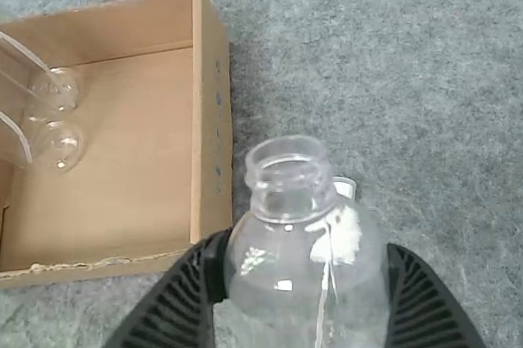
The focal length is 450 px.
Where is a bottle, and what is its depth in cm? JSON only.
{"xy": [307, 259], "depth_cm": 11.7}
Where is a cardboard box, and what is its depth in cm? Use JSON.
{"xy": [147, 191], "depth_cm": 29.1}
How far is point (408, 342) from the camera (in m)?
0.093
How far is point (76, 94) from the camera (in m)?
0.321
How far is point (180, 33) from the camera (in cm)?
31.3
